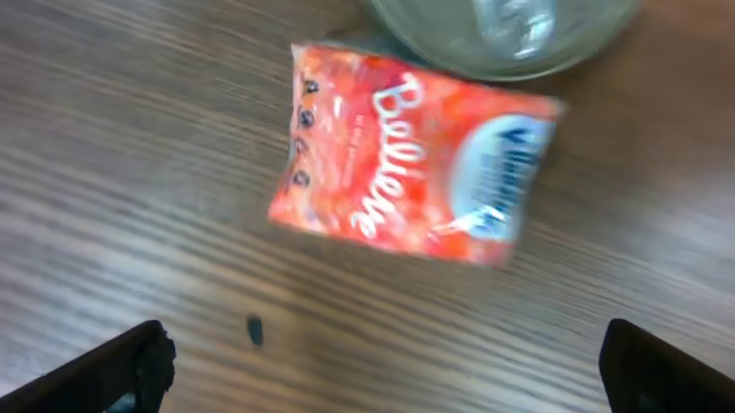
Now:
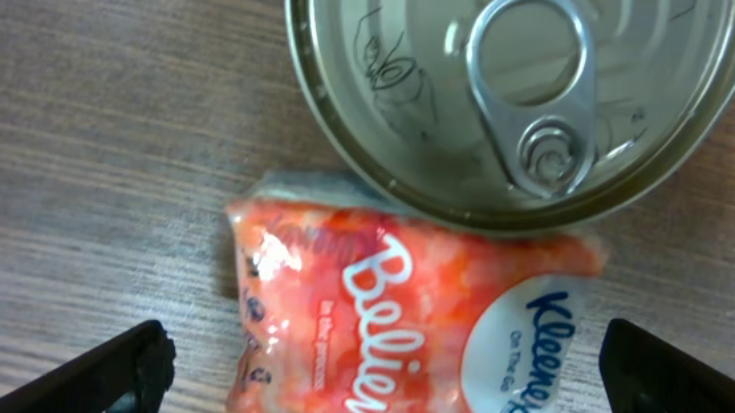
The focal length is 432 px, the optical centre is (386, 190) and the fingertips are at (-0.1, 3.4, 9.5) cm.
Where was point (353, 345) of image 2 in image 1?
[375, 151]
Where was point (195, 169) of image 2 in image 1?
[247, 40]
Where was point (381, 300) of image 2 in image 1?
[398, 119]
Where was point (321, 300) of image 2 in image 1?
[356, 114]
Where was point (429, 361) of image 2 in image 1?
[428, 171]
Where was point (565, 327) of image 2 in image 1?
[523, 156]
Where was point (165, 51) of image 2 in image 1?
out of view
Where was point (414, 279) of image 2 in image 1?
[423, 106]
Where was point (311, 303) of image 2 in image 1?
[348, 116]
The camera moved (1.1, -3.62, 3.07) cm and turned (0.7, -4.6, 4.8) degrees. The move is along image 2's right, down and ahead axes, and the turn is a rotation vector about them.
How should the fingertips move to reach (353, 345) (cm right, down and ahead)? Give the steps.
In image 1: (375, 151)
Lens distortion: small
Without the rotation = (375, 151) rotated by (-0.7, 4.6, -4.8) degrees = (407, 156)
Disparity in y = 156 - 345 = -189 px
Pixels from centre = 156 - 190 = -34 px
Depth = (focal length * move down - pixels from centre * move ahead) / disparity = (432 * (-3.62) - (-34) * 3.07) / (-189) = (-1563.84 - (-104.38)) / (-189) = -1459.46 / (-189) = 7.7 cm
Right of the camera = (x - centre x) * depth / focal length = (353 - 386) * 7.7 / 432 = -0.6 cm
Down from the camera = (y - centre y) * depth / focal length = (345 - 190) * 7.7 / 432 = 2.8 cm
Offset = (right, down, depth) - fingertips = (-0.6, 2.8, 7.7) - (-0.1, 3.4, 9.5) = (-0.5, -0.6, -1.8) cm
Would the fingertips close on that exact spot? maybe
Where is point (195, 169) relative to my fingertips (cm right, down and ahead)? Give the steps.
In image 1: (247, 40)
Lens distortion: small
Without the rotation = (247, 40) rotated by (-0.7, 4.6, -4.8) degrees = (273, 60)
Disparity in y = 60 - 169 = -109 px
Pixels from centre = 60 - 190 = -130 px
Depth = (focal length * move down - pixels from centre * move ahead) / disparity = (432 * (-3.62) - (-130) * 3.07) / (-109) = (-1563.84 - (-399.1)) / (-109) = -1164.74 / (-109) = 10.7 cm
Right of the camera = (x - centre x) * depth / focal length = (195 - 386) * 10.7 / 432 = -4.7 cm
Down from the camera = (y - centre y) * depth / focal length = (169 - 190) * 10.7 / 432 = -0.5 cm
Offset = (right, down, depth) - fingertips = (-4.7, -0.5, 10.7) - (-0.1, 3.4, 9.5) = (-4.6, -3.9, 1.2) cm
Would the fingertips close on that exact spot? no
